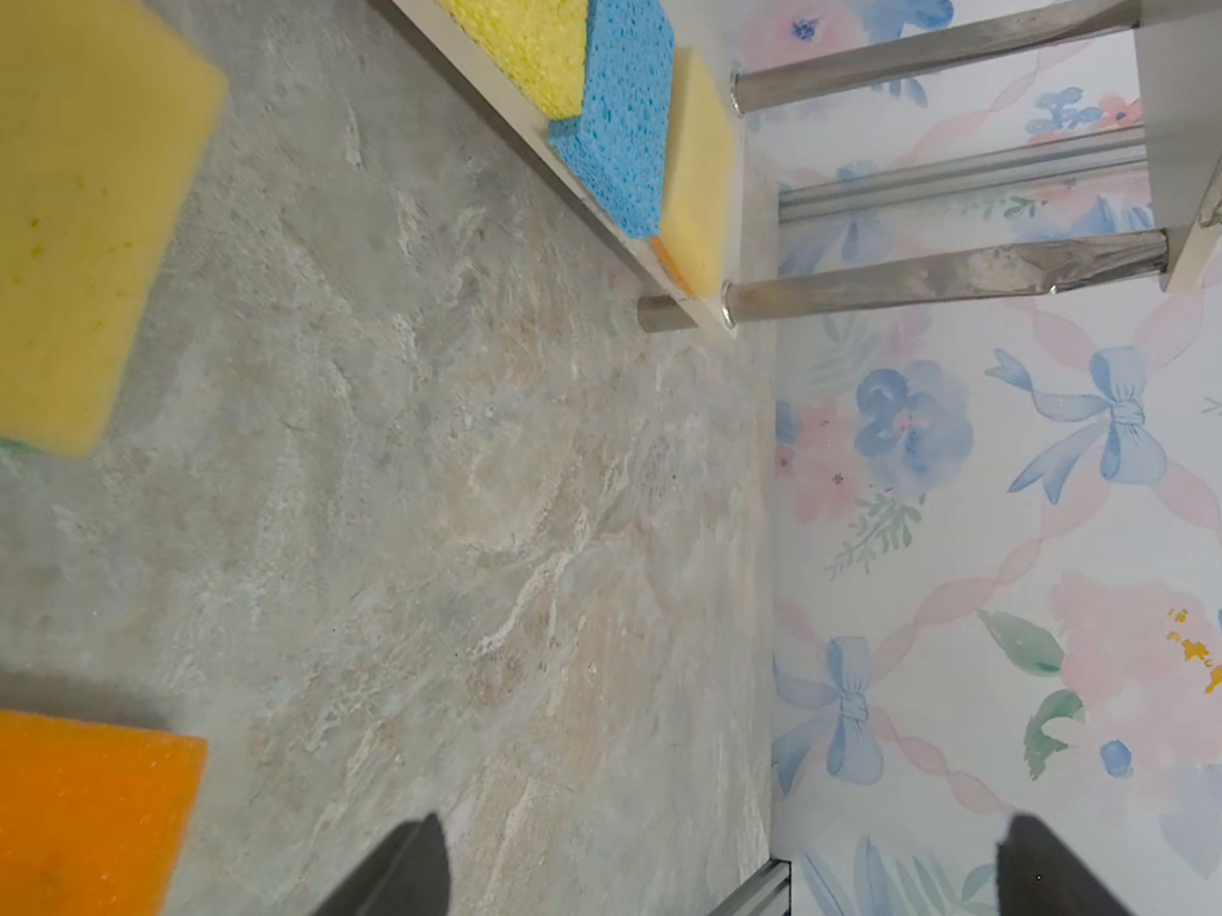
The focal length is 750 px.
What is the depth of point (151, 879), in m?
0.197
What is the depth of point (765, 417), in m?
0.807
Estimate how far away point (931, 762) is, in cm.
77.5
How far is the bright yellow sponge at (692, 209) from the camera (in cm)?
42.4
